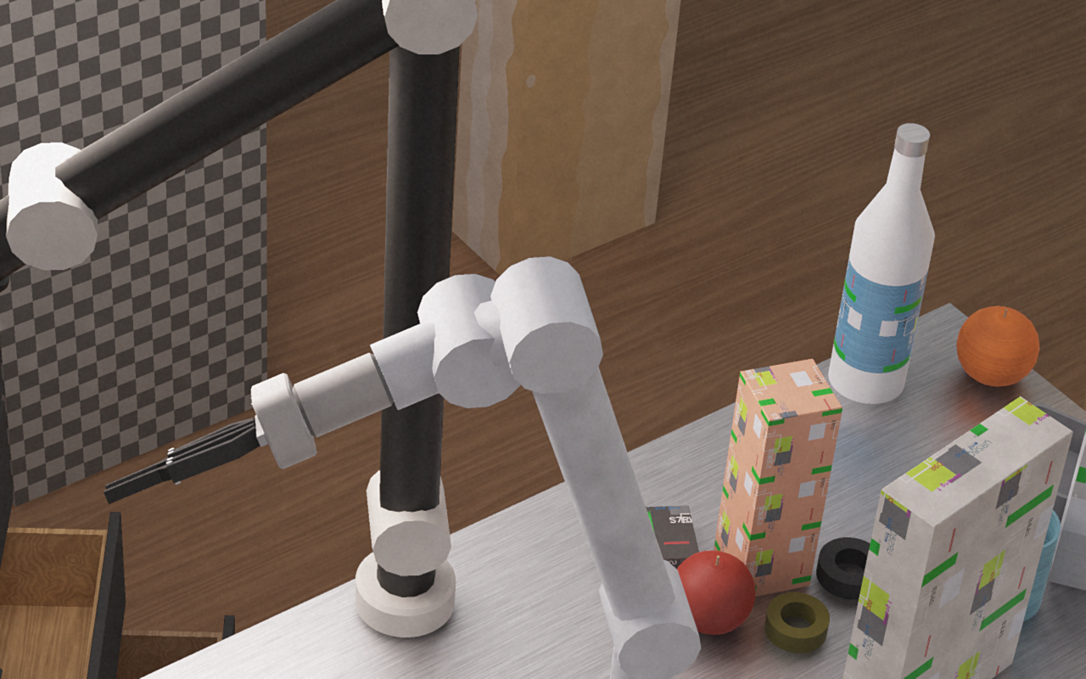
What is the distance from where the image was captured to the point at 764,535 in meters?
2.337

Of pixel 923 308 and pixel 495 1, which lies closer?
pixel 495 1

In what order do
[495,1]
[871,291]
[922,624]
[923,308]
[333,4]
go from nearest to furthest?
1. [333,4]
2. [922,624]
3. [871,291]
4. [495,1]
5. [923,308]

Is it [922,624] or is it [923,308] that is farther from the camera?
[923,308]

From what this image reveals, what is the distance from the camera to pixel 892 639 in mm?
2167

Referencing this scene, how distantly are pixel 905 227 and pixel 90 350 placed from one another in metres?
1.485

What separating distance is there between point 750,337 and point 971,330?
147.9 cm

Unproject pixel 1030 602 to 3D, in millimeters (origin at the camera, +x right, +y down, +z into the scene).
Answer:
(437, 235, 2372)

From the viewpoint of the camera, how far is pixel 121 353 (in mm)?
3643

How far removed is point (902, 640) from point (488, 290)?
48.1 cm

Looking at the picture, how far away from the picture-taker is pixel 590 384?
1.934 meters

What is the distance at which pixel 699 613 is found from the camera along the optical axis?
7.579 ft

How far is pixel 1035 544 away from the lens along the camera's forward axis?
2.236 metres

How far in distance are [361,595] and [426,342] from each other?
17.70 inches

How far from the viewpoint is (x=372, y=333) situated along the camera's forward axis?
402.5 cm

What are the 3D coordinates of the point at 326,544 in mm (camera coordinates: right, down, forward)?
(-301, 285, 3677)

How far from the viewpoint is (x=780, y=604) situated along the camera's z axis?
7.733 ft
